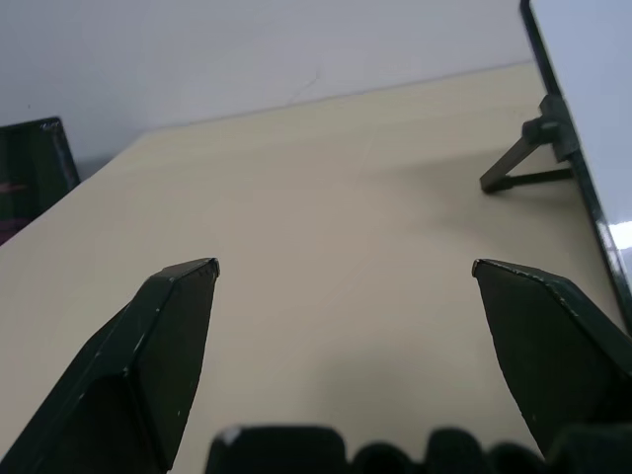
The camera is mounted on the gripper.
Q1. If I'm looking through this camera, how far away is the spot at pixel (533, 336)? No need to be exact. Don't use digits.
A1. eight centimetres

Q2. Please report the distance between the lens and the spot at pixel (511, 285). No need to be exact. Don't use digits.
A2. nine centimetres

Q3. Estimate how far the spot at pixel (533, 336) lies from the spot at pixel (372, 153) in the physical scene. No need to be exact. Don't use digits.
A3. thirty-four centimetres

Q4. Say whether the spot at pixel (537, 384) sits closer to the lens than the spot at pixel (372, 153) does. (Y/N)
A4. Y

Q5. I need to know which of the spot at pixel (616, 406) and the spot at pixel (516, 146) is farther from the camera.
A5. the spot at pixel (516, 146)

